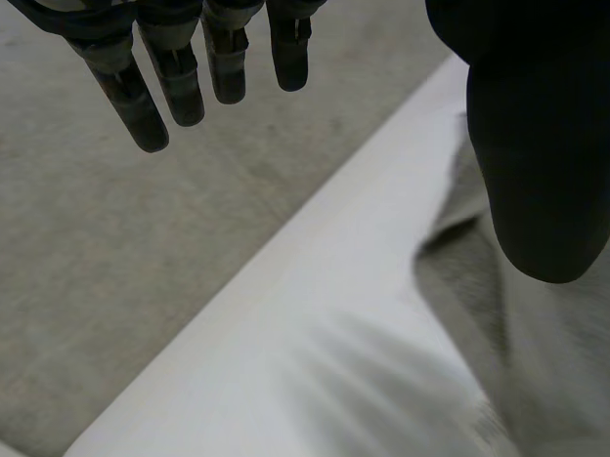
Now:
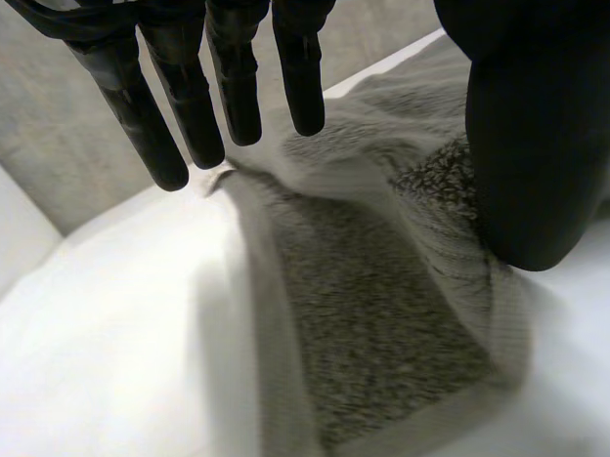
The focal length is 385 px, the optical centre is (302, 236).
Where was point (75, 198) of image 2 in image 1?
[54, 427]
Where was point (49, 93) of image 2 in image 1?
[12, 345]
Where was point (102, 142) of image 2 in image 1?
[70, 368]
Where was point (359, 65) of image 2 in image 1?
[276, 227]
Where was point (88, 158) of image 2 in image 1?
[60, 387]
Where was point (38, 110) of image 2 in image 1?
[5, 364]
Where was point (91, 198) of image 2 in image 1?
[70, 422]
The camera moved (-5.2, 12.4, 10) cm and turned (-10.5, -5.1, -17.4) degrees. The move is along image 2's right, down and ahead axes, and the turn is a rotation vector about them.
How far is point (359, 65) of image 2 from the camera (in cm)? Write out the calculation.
In image 1: (276, 227)
Lens distortion: small
Without the rotation = (276, 227) rotated by (10.5, 5.1, 17.4) degrees = (324, 154)
Parallax in y = 154 - 65 = 89 px
Pixels from centre = 154 - 236 = -82 px
Depth = (focal length * move down - pixels from centre * move ahead) / parallax = (385 * 12.4 - (-82) * 10) / 89 = (4774 - (-820)) / 89 = 5594 / 89 = 62.9 cm
